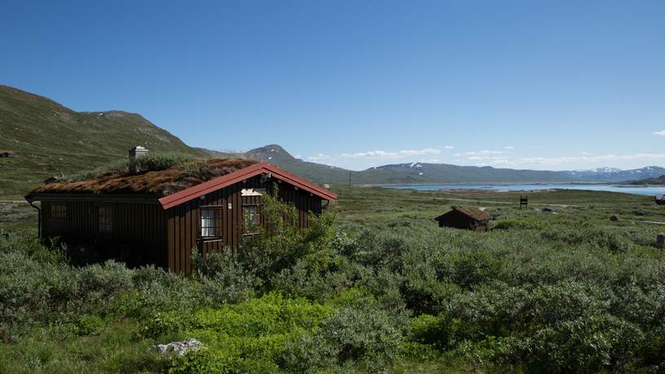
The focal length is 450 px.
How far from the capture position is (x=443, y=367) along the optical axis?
27.0 feet

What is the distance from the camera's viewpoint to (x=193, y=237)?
14.3 meters

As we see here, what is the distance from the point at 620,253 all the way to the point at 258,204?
46.4ft

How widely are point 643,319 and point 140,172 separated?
16718 mm

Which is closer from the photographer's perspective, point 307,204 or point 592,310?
point 592,310

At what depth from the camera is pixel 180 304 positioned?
10.3 m

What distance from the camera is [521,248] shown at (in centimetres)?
1700

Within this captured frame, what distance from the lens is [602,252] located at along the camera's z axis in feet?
55.9

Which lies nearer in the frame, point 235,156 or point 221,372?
point 221,372

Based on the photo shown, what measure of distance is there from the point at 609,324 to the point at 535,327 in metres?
1.34

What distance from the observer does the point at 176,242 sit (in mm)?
13820

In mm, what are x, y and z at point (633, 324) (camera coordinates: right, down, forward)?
(5593, 2558, 8312)

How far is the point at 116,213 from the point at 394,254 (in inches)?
389

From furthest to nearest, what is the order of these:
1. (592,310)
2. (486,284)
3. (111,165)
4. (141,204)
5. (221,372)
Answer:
(111,165) > (141,204) > (486,284) > (592,310) > (221,372)

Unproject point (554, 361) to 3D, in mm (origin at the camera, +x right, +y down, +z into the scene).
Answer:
(3929, 3086, 7918)

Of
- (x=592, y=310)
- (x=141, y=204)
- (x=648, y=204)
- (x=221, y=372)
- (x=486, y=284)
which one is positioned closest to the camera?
(x=221, y=372)

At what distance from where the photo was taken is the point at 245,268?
45.0 feet

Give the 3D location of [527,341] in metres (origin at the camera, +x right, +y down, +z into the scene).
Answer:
(3.67, 2.91, 8.41)

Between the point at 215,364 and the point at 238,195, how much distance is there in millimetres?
8530

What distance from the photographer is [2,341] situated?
8977 mm

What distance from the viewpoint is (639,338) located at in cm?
784

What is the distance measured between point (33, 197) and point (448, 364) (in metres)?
19.4

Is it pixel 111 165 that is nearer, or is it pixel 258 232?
pixel 258 232
